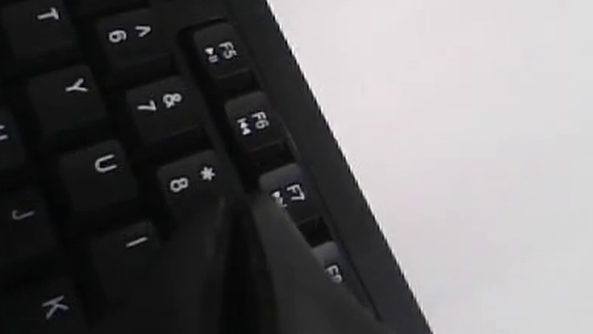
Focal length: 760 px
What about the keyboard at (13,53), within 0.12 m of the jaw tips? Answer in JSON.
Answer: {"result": true}
